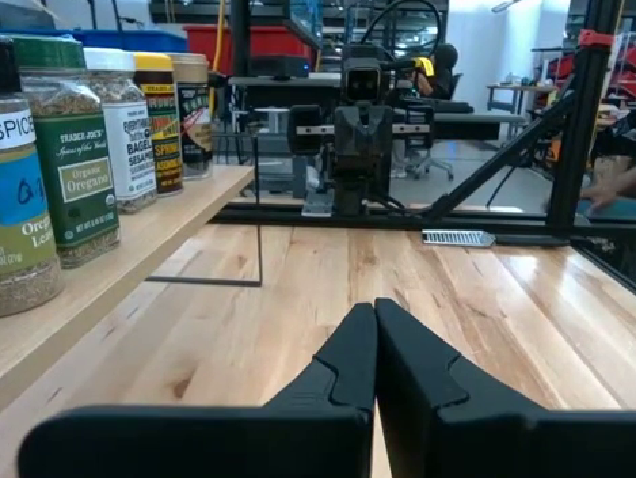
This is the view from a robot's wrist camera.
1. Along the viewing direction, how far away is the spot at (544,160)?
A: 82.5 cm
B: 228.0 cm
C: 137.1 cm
A
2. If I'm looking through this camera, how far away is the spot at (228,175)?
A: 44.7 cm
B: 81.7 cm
A
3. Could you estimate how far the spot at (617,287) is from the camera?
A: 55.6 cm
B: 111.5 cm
A
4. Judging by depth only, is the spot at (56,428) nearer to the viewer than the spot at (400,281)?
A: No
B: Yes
B
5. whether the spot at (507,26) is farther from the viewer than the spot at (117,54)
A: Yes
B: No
A
